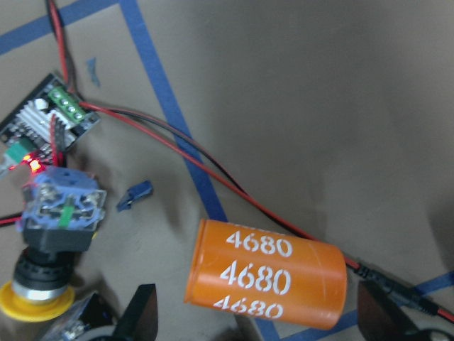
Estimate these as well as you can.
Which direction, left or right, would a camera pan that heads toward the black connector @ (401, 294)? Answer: right
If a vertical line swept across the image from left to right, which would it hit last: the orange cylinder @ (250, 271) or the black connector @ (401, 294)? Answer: the black connector
